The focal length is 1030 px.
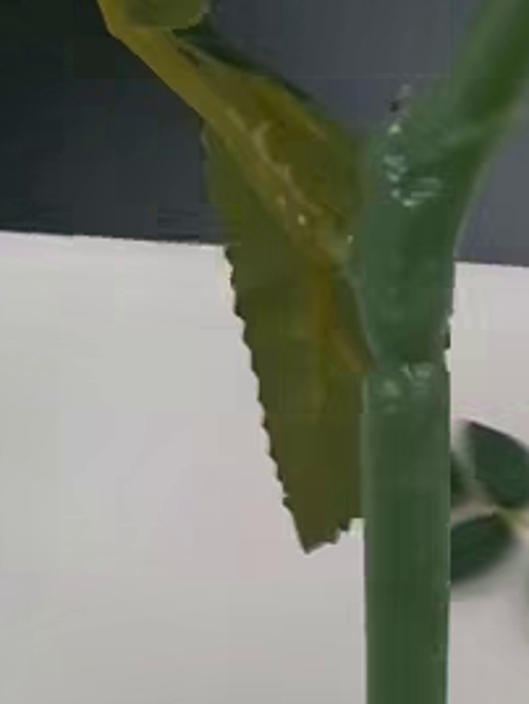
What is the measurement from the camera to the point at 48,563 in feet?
1.796

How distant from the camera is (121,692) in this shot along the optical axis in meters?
0.497

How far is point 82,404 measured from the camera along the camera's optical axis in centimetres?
59.6

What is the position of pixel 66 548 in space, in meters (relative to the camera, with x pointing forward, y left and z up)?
(0.549, 0.102, -0.103)

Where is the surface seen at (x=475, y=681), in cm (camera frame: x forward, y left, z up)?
(44.4, -9.4, -14.7)

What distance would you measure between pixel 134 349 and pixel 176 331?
0.026 meters

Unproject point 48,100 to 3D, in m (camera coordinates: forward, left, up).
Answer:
(1.935, 0.380, 0.447)

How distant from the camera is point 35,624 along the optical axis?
531 mm

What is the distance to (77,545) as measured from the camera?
0.548 meters

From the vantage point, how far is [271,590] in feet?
1.640

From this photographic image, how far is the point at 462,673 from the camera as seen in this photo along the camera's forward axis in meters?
0.448

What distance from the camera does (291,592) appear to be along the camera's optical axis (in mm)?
495

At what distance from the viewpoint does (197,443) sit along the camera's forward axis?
55.8 cm

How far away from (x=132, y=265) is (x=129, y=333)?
0.049 meters
